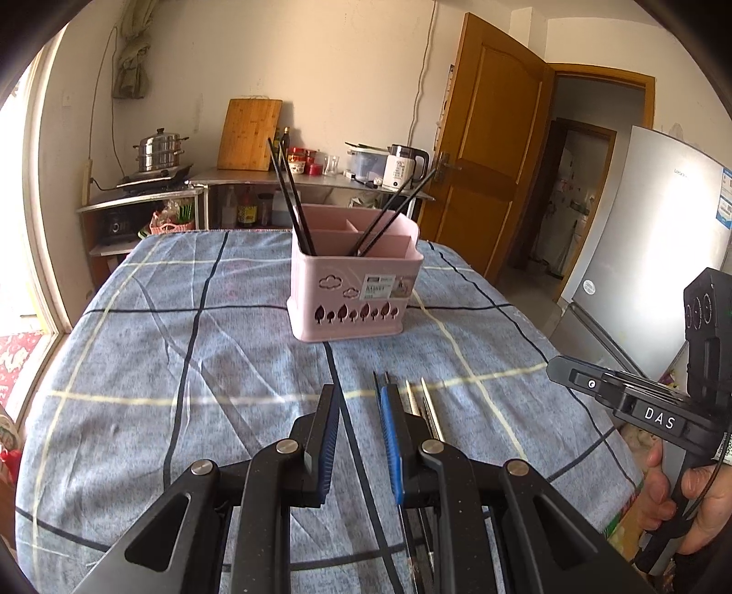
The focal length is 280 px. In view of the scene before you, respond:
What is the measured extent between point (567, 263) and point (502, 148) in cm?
283.5

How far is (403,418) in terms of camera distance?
9.2 centimetres

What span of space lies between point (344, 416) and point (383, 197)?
164.3 cm

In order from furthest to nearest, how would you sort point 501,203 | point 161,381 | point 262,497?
point 501,203 → point 161,381 → point 262,497

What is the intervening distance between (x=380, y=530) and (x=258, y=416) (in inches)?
5.74

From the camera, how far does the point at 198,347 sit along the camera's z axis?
28.1 cm

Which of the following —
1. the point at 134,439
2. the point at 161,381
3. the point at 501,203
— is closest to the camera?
the point at 134,439

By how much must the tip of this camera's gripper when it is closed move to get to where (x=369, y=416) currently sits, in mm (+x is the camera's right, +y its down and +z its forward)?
(7, 59, 129)

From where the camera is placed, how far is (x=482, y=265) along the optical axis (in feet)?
6.06

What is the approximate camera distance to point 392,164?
1215mm

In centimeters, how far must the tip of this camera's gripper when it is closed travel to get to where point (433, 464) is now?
6.3

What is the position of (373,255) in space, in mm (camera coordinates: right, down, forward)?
(13, -81, 345)

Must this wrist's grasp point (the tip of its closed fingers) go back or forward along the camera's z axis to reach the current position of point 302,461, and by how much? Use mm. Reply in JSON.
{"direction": "back", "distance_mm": 53}

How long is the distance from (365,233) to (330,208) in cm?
6.3

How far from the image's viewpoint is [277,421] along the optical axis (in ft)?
0.77

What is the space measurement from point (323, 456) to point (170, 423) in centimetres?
21.0

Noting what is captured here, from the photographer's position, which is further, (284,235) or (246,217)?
(246,217)

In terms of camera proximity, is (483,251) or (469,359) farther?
(483,251)

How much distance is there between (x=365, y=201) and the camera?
148.8 centimetres

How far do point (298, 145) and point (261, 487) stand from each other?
1728mm

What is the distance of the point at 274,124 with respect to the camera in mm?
1216

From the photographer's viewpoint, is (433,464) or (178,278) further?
(178,278)

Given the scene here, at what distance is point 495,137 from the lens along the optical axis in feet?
4.15

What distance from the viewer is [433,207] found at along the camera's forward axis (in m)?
1.48

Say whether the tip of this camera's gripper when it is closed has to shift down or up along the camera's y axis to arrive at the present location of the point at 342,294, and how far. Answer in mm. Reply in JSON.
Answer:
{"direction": "up", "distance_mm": 64}

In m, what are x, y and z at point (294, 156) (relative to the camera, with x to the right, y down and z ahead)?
(-0.380, -0.915, 1.352)

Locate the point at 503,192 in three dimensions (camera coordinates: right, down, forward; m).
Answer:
(0.912, -0.826, 1.517)
